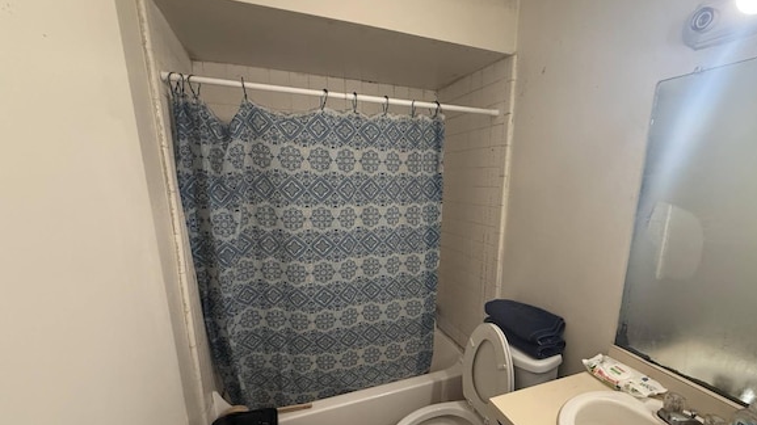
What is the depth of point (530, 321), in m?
1.396
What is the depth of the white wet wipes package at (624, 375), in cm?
109.1
